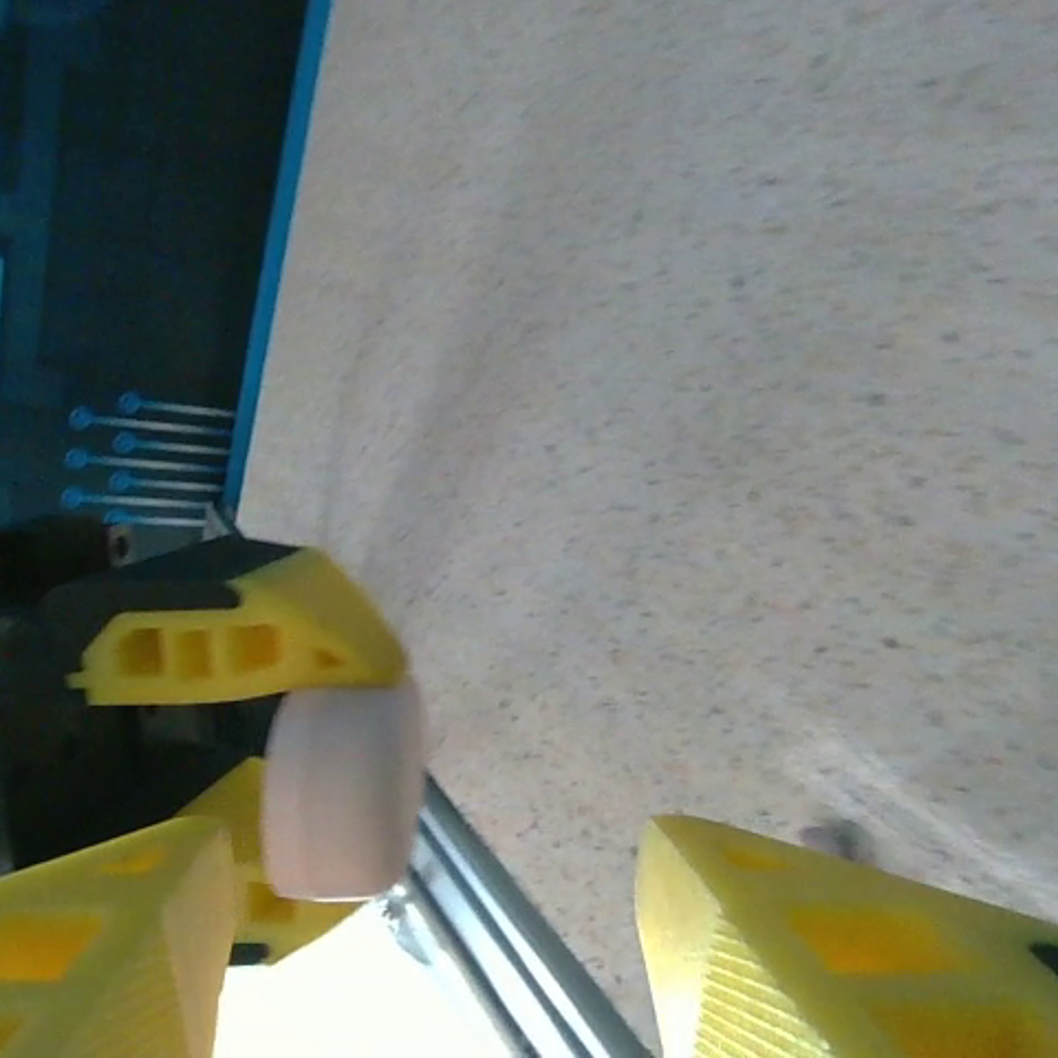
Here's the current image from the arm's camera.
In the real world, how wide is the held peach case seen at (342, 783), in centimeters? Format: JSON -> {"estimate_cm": 3.3}
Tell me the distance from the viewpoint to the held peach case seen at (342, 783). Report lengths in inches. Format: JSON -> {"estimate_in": 6.4}
